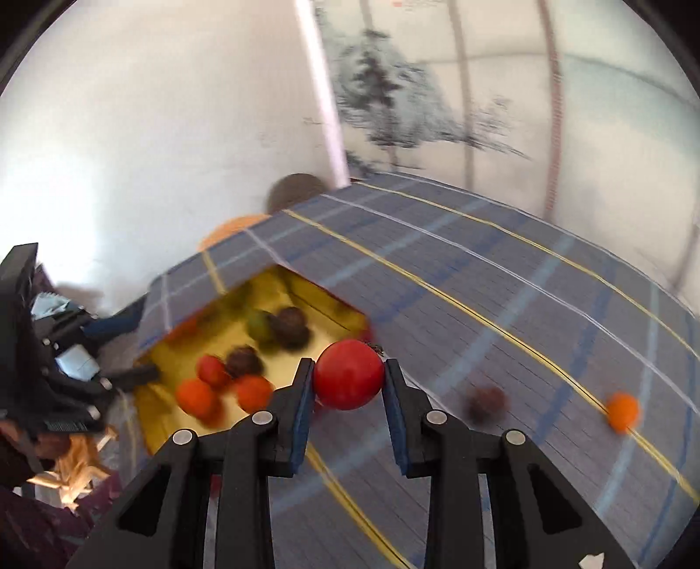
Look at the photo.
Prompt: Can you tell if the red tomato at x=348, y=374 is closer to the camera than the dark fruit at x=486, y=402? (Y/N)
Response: Y

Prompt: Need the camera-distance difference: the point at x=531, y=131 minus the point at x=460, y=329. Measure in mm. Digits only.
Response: 307

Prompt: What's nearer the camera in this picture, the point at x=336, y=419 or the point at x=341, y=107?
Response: point at x=336, y=419

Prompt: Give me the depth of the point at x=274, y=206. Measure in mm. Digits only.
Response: 1613

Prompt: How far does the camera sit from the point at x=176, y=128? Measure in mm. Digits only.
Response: 1102

